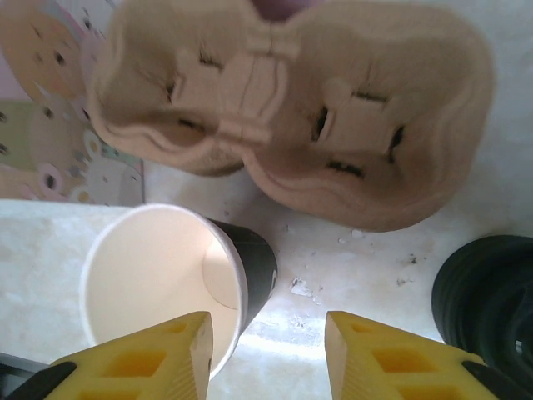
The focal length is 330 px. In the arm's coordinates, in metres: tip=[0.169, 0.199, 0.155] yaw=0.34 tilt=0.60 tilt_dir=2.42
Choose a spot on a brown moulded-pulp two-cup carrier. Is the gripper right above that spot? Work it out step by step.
Brown moulded-pulp two-cup carrier: pixel (351, 106)
Going straight down, the gripper lands at: (332, 266)
Error right in the picture ≈ 0.018 m
Error up in the picture ≈ 0.098 m
Picture right, in the arm's axes = (cos(yaw), sin(yaw)) = (cos(0.34), sin(0.34)) = (0.943, 0.333)
Picture up, in the arm's axes = (-sin(yaw), cos(yaw)) = (-0.333, 0.943)
Move = error right × picture right + error up × picture up = 0.018 × (0.943, 0.333) + 0.098 × (-0.333, 0.943) = (-0.016, 0.098) m
Target = tip + move = (0.169, 0.199) + (-0.016, 0.098) = (0.153, 0.297) m
Length of the move = √((-0.016)² + 0.098²) = 0.099 m
Lined up (within 0.02 m)? 0.099 ≥ 0.02, so no
